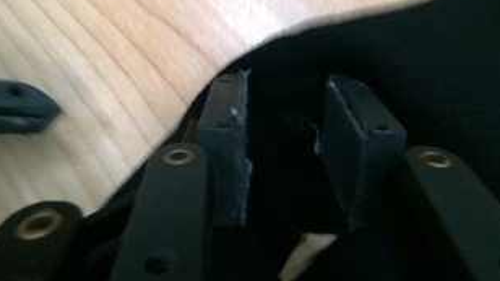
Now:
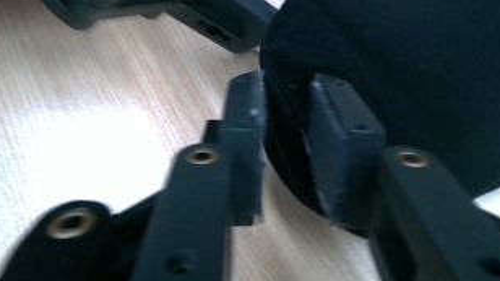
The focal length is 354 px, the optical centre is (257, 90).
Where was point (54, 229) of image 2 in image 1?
on the gripper
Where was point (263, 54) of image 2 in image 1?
moved
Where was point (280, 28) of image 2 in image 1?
moved
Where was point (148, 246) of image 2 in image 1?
on the gripper
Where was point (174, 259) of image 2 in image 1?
on the gripper
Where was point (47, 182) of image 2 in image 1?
out of view
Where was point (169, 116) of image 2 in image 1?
out of view
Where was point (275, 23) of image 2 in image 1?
moved
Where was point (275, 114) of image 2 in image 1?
moved
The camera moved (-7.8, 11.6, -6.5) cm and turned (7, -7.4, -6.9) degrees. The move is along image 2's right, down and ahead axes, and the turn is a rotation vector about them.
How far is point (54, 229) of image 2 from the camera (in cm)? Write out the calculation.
In image 1: it moves with the camera, so can't triangulate
Depth ≈ 5.6 cm
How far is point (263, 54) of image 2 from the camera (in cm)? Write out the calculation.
In image 1: it moved, so can't triangulate
Depth ≈ 10.2 cm
